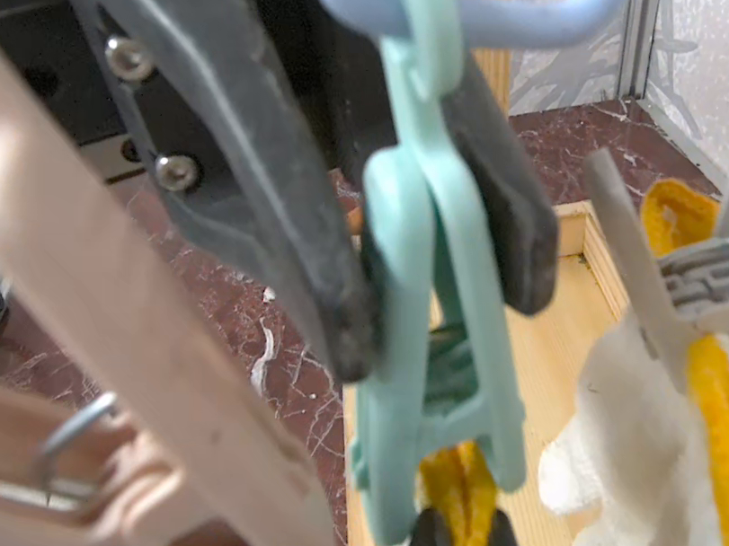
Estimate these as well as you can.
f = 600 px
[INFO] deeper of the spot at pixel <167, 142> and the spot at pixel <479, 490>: spot at pixel <167, 142>
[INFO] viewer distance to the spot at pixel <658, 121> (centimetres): 69
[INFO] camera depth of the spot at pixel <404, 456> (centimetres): 8
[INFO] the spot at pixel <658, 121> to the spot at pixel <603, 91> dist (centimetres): 11
